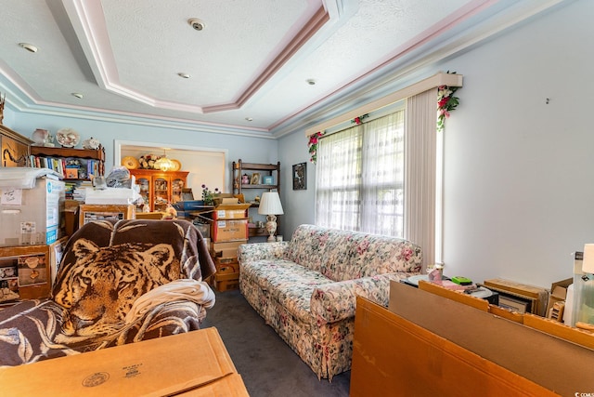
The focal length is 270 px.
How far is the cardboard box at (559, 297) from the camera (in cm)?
133.5
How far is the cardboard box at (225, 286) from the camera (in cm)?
373.0
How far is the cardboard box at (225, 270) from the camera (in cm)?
375.8
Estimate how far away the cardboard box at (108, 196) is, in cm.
205.9
